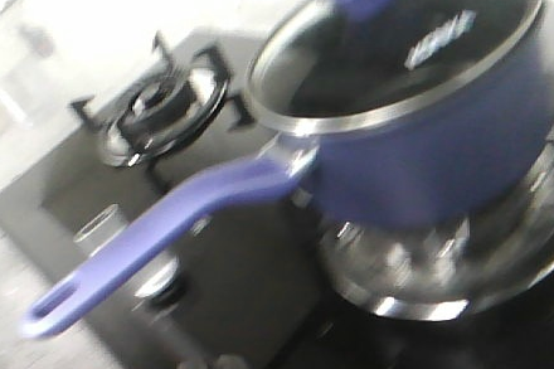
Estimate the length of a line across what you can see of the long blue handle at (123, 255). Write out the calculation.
Physical span ~ 16.3 cm
Opposite edges: (25, 316), (279, 161)
Span in the image = sqrt((279 - 25)**2 + (316 - 161)**2) = 298 px
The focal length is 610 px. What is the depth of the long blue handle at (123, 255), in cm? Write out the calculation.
Distance from the camera = focal length * physical span / span in the image = 610 * 16.3 / 298 = 33.4 cm
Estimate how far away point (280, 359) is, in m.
0.421
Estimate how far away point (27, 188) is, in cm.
81.1
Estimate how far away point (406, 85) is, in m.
0.310
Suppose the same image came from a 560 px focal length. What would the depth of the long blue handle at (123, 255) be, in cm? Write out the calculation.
Distance from the camera = focal length * physical span / span in the image = 560 * 16.3 / 298 = 30.6 cm
